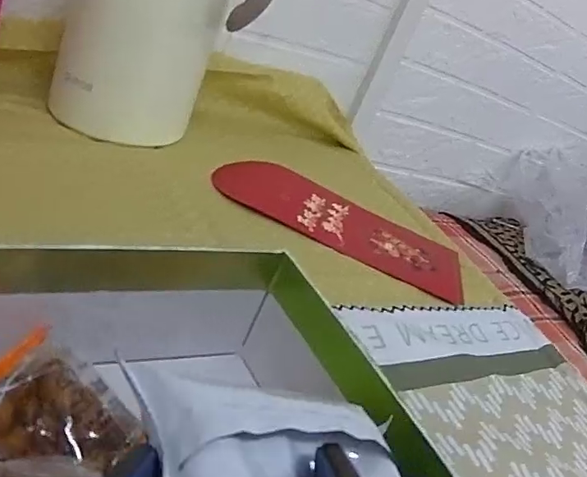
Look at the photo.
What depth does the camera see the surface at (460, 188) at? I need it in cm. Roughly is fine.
About 93 centimetres

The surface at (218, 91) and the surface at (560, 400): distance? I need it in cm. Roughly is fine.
About 43 centimetres

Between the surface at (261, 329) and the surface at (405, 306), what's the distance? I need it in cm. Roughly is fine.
About 16 centimetres

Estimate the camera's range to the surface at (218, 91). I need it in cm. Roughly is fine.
About 61 centimetres

